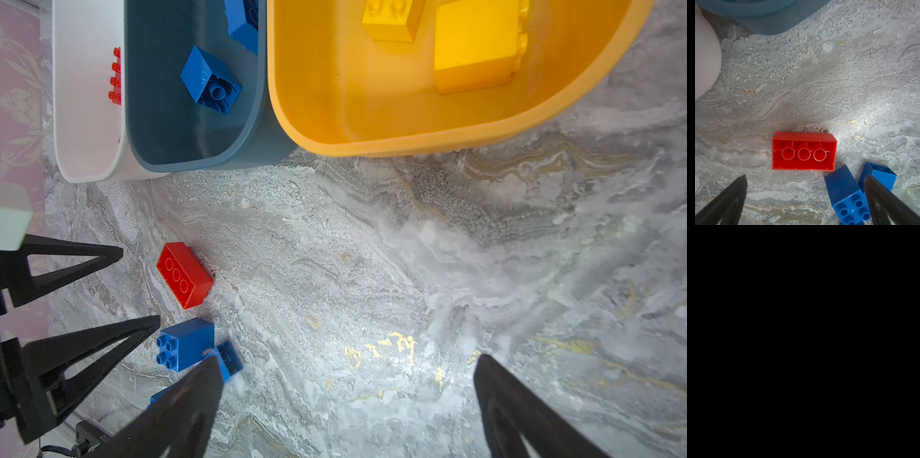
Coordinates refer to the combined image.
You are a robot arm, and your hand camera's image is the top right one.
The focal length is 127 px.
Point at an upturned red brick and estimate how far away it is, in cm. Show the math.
Location: (804, 154)
Edge pixels: (771, 150), (836, 152)
Size in the image = √((836 - 771)² + (152 - 150)²) = 65 px
Actual size ≈ 6.4 cm
Distance = focal length · actual size / size in the image = 127 · 6.4 / 65 = 12.5 cm
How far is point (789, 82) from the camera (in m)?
0.136
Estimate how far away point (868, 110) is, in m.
0.146
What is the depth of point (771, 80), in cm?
13.5
